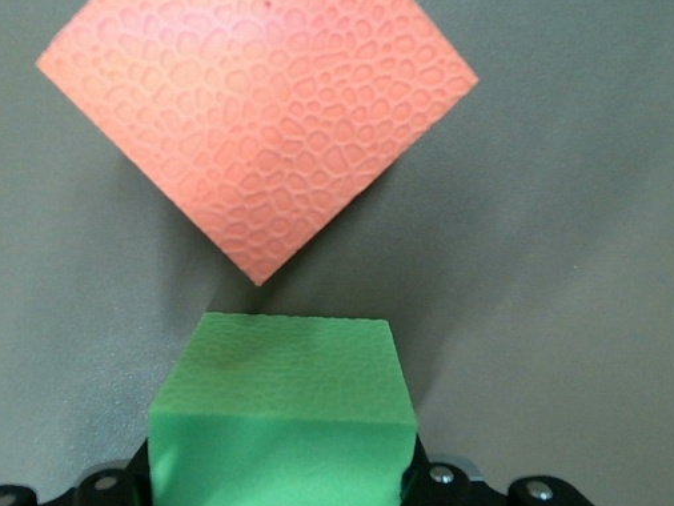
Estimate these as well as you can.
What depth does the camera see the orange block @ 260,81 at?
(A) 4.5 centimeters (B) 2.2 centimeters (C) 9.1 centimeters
C
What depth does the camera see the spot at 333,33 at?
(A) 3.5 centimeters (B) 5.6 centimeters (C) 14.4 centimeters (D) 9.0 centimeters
D
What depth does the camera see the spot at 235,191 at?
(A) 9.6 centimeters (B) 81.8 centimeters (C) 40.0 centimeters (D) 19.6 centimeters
A
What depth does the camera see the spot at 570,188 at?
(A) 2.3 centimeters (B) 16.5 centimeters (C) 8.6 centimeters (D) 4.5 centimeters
B
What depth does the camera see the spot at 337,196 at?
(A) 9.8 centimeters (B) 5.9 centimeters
A
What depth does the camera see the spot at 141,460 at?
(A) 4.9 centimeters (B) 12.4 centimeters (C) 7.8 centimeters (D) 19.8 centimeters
B
